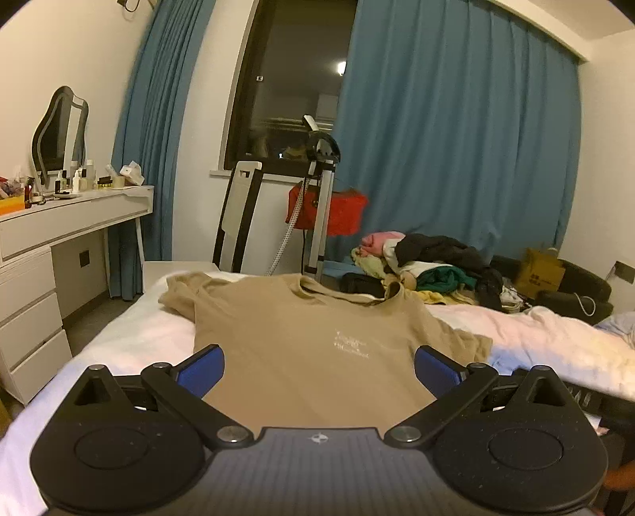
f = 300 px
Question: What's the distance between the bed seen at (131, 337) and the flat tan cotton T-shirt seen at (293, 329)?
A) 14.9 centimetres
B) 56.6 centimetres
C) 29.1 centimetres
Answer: C

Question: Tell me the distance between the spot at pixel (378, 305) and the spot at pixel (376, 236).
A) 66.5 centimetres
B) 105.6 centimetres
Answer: B

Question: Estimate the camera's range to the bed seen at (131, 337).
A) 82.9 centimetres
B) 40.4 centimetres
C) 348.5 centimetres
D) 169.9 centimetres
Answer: B

